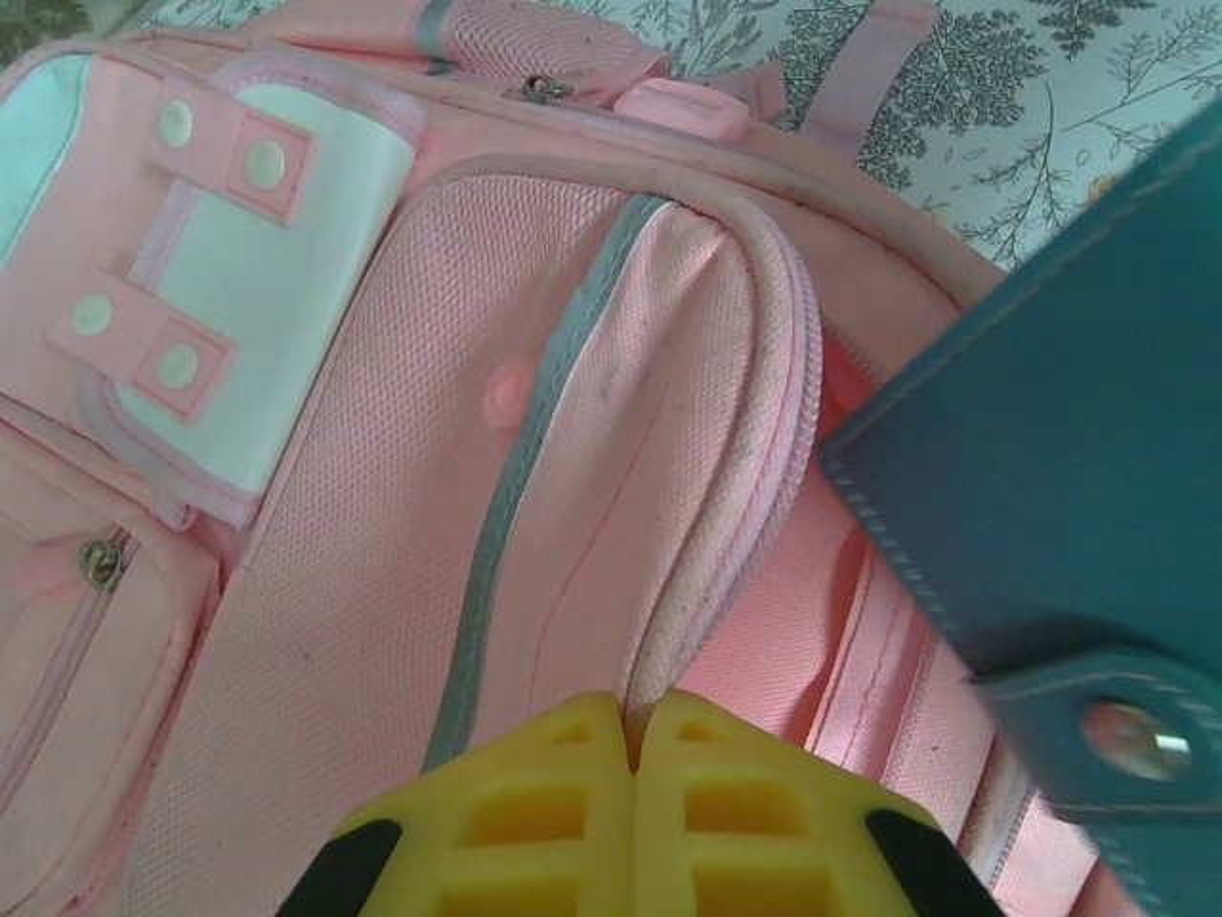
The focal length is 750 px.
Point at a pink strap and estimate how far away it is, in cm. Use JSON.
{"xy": [846, 104], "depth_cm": 29.9}
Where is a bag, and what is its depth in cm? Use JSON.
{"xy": [434, 333], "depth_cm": 17.4}
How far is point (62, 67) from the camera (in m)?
0.219
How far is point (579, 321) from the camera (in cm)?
14.3
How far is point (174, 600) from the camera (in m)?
0.199
